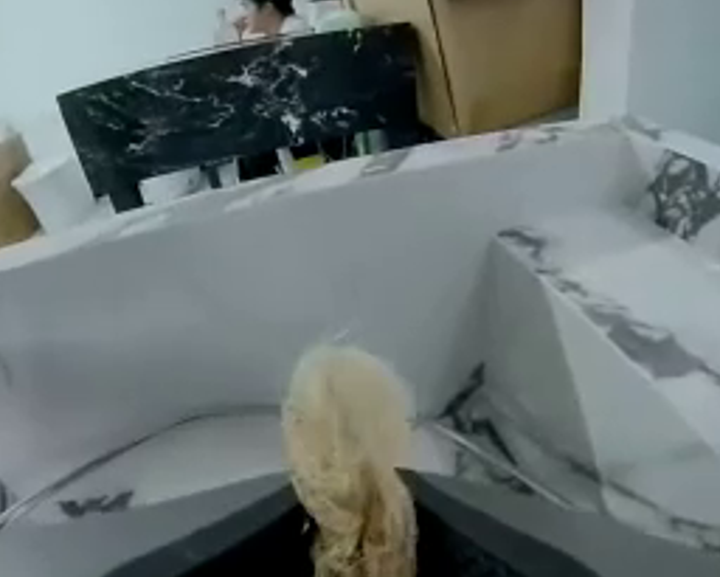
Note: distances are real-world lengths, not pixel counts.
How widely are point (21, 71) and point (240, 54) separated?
10.387 feet

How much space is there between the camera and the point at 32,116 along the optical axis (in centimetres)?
254.0

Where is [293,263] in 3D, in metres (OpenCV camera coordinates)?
(-0.029, -0.011, 0.181)

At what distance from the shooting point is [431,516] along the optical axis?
0.09 metres

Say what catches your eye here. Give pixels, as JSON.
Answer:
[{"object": "brush", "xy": [350, 454]}]

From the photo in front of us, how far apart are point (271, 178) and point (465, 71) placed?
465 mm

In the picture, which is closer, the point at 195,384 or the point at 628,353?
the point at 628,353

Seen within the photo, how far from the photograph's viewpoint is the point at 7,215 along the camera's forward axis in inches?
93.87

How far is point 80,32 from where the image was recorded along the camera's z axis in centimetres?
234.2

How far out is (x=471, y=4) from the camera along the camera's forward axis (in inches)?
18.58

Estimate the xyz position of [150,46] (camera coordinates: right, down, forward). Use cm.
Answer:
(-145.8, -166.1, 251.6)

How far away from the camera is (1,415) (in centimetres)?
18.7

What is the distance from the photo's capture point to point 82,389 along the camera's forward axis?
0.19 metres

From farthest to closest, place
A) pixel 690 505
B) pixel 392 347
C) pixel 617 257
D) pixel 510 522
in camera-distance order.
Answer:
1. pixel 392 347
2. pixel 617 257
3. pixel 690 505
4. pixel 510 522

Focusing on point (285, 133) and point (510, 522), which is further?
point (285, 133)

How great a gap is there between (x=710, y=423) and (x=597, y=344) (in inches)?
1.87

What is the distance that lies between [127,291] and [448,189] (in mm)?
146

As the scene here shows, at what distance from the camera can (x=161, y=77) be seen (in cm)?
50.7
